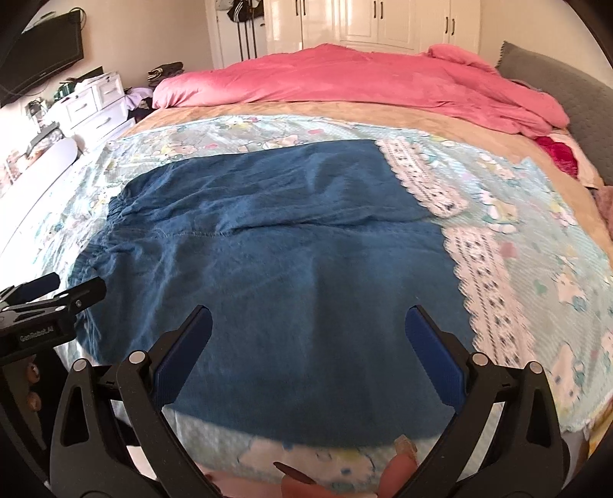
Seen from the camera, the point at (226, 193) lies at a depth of 11.4 inches.
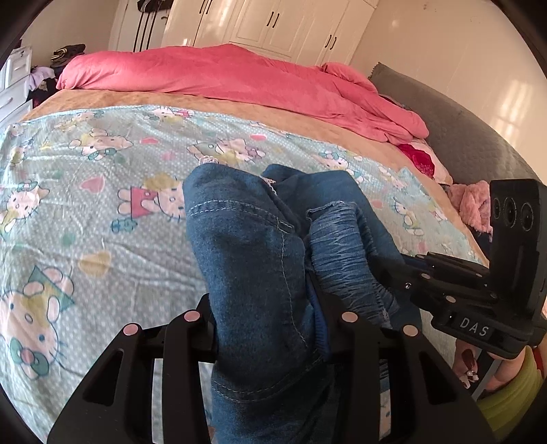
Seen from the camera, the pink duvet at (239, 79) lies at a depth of 20.8 inches.
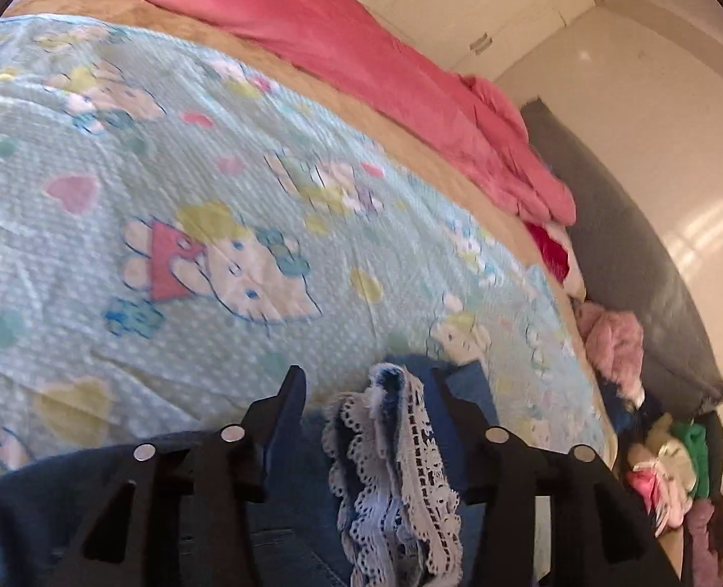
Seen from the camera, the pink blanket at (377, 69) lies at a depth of 19.7 inches.
